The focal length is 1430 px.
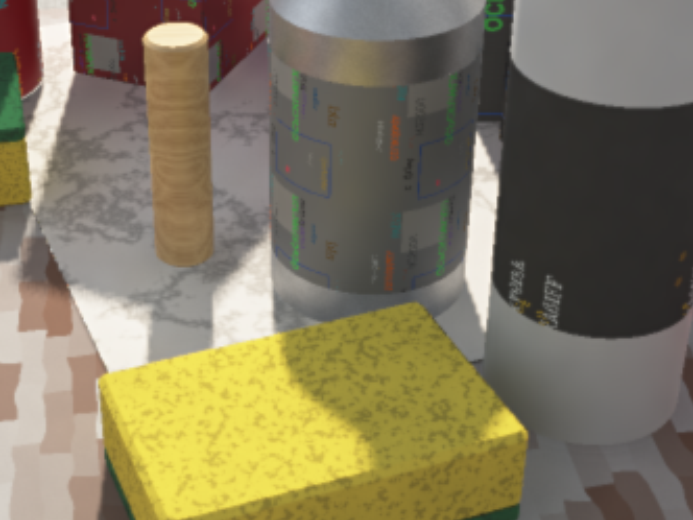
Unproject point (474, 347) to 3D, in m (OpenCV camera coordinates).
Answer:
(0.042, 0.029, 0.486)

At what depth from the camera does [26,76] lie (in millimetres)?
615

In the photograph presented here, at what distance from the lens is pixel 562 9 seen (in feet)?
1.24

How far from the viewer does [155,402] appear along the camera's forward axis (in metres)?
0.41

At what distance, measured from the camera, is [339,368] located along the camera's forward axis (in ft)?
1.39

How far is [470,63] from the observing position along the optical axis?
45.4 centimetres

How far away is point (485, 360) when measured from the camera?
0.47 m

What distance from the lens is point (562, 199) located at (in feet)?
1.33

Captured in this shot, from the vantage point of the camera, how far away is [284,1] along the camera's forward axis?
0.45 meters

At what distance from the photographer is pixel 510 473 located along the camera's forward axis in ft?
1.34
